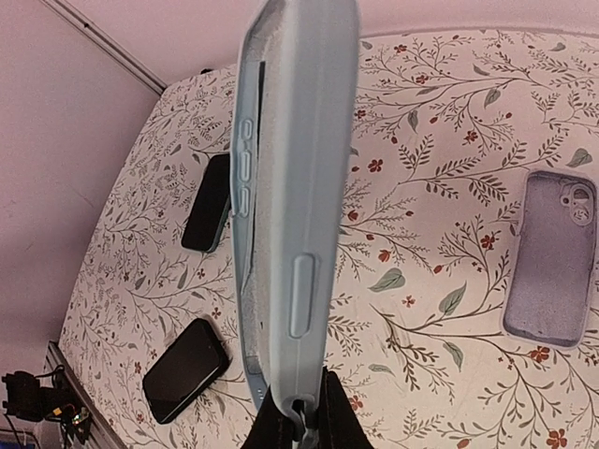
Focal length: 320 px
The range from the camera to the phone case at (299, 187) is 0.05 m.
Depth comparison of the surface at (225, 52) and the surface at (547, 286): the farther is the surface at (225, 52).
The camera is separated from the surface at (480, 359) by 0.21 m.
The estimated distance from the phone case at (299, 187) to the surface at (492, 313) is 0.24 m.
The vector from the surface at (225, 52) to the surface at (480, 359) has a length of 0.66 m.
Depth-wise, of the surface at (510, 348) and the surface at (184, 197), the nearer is the surface at (510, 348).
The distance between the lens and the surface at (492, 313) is 0.22 m.
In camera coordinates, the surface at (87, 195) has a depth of 0.66 m.
